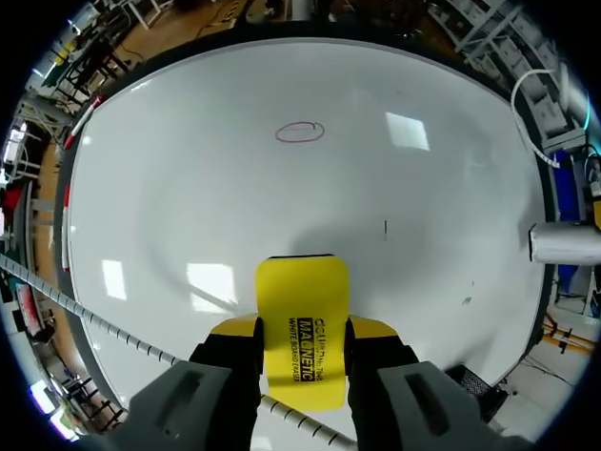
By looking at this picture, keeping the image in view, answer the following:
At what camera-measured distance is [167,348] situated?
0.151 m

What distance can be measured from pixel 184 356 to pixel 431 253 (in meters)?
0.270

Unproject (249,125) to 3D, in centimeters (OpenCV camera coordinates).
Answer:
(-4.7, -9.1, 16.2)

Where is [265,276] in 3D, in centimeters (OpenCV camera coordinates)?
(-1.7, 2.4, 9.3)

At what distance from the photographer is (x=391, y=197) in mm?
161

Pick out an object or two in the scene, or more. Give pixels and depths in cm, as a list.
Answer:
- yellow eraser (301, 326): 8.9 cm

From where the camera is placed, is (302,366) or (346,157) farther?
(346,157)

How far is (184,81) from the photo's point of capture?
0.164 m

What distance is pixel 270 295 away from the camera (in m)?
0.092

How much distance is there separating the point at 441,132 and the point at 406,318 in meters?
0.202

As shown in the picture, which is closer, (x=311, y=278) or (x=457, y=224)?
(x=311, y=278)

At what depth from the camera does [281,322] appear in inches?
3.55

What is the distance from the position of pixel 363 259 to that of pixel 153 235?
0.195 metres

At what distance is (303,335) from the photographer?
0.292 feet

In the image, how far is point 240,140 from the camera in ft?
0.530

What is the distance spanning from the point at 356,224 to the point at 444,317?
14.6cm

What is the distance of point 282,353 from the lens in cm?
8.8
